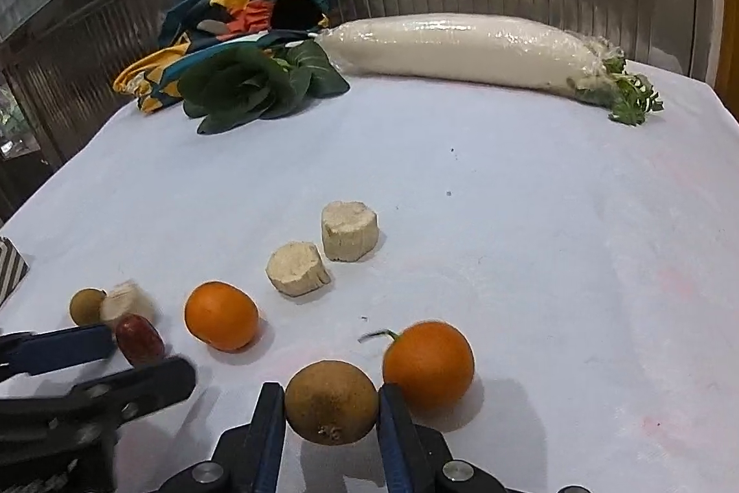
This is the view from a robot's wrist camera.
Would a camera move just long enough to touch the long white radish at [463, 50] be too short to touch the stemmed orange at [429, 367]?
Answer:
No
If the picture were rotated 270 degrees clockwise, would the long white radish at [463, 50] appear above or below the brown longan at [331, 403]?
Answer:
Above
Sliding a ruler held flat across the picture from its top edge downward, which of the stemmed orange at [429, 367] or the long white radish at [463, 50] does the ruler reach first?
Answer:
The long white radish
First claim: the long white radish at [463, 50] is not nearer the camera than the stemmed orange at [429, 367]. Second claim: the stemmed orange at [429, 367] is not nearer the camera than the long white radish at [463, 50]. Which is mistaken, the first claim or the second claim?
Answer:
The second claim
